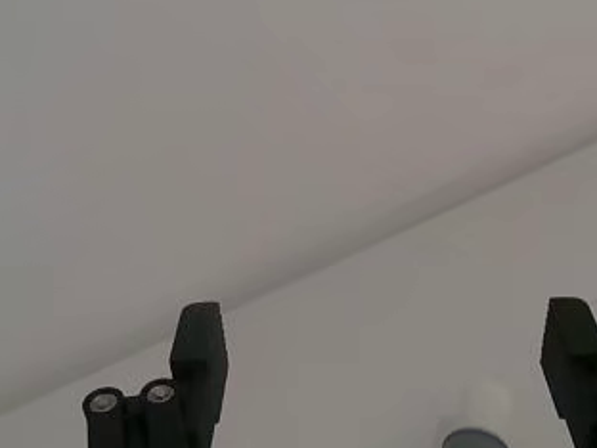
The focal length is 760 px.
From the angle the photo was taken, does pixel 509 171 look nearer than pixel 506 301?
No

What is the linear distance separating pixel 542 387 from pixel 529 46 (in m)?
0.219

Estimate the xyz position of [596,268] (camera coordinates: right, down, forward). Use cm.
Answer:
(14.8, 2.2, 36.3)

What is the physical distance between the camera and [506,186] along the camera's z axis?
446mm

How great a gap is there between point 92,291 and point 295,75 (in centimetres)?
14.5

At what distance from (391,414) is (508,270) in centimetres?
11.2

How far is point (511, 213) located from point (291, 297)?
13.6cm

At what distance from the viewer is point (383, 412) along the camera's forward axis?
0.309 m

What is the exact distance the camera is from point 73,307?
1.219ft

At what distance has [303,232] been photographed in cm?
42.0

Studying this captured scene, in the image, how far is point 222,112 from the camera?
14.55 inches

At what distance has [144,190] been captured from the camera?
367 millimetres

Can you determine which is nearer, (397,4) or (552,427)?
(552,427)

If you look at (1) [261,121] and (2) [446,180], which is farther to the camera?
(2) [446,180]

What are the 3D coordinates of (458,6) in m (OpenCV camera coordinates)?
(0.087, -0.117, 0.403)

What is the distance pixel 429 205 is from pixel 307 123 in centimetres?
10.3

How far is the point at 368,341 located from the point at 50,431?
144 mm

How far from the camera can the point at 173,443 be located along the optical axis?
0.132 meters

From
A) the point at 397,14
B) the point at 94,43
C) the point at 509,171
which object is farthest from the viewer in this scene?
the point at 509,171

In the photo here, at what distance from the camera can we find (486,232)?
1.340ft

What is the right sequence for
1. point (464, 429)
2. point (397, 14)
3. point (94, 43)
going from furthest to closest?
point (397, 14) → point (94, 43) → point (464, 429)

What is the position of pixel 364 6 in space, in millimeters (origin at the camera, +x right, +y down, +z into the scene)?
(34, -109, 379)

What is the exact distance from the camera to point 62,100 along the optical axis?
0.333 m
